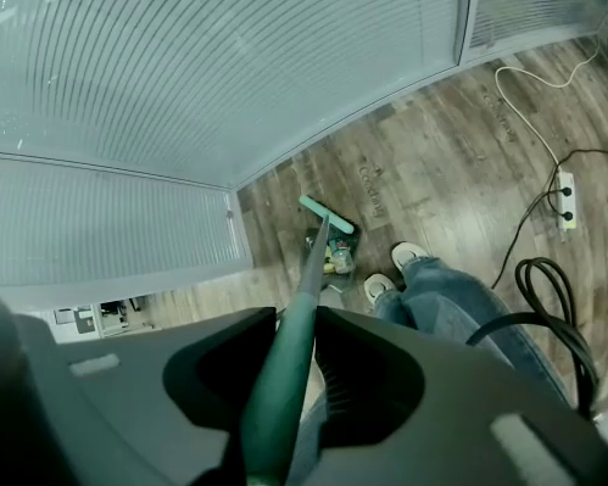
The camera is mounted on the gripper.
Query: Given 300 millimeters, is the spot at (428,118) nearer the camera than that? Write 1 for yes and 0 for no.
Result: 0
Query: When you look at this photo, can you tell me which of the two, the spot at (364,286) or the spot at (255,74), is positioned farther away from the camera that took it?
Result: The spot at (364,286).
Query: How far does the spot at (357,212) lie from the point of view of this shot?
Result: Approximately 698 millimeters.
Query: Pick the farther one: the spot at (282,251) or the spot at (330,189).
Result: The spot at (282,251).
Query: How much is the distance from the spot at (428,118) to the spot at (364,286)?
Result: Approximately 692 millimeters.
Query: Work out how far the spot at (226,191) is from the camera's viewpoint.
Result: Approximately 967 millimeters.
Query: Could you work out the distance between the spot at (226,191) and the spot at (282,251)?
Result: Approximately 479 millimeters.
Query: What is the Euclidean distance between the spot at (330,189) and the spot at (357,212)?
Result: Approximately 150 millimeters.
